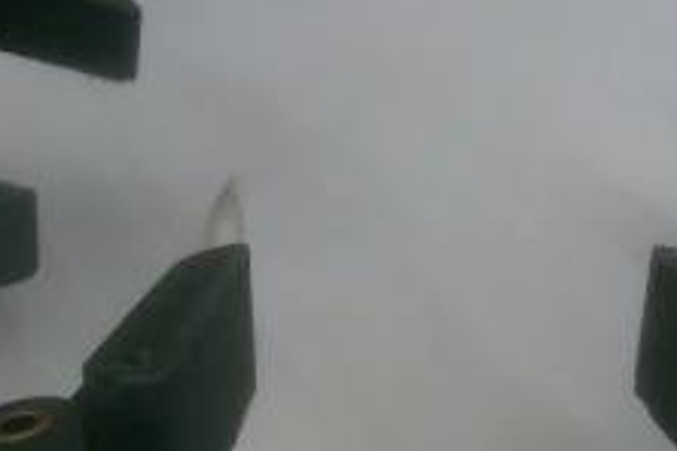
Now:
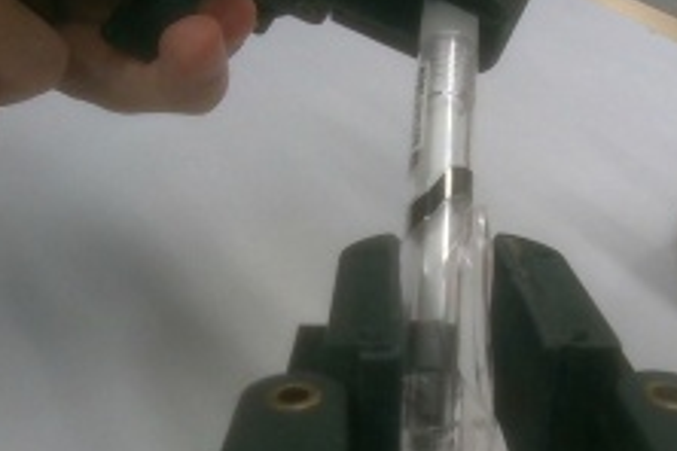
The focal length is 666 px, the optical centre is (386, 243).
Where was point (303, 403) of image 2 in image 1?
on the gripper
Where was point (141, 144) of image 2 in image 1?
[107, 197]
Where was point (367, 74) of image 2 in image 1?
[367, 44]
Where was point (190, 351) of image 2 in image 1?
out of view
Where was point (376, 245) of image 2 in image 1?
on the gripper
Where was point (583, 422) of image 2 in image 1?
on the gripper
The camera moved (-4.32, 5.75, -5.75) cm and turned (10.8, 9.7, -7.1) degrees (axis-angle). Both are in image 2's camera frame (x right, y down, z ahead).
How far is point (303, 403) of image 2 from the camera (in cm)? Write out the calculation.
Same point in image 1: it moves with the camera, so can't triangulate
Estimated depth ≈ 6.9 cm
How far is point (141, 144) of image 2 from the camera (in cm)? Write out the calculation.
Same point in image 1: (107, 197)
Lens distortion: small
With the camera's turn undone = (107, 197) rotated by (-10.8, -9.7, 7.1) degrees = (-36, 280)
Disparity in x = -36 - 141 = -177 px
Pixels from centre = -36 - 386 = -422 px
Depth = (focal length * move right - pixels from centre * move ahead) / disparity = (666 * (-4.32) - (-422) * (-5.75)) / (-177) = (-2877.12 - 2426.5) / (-177) = -5303.62 / (-177) = 30.0 cm
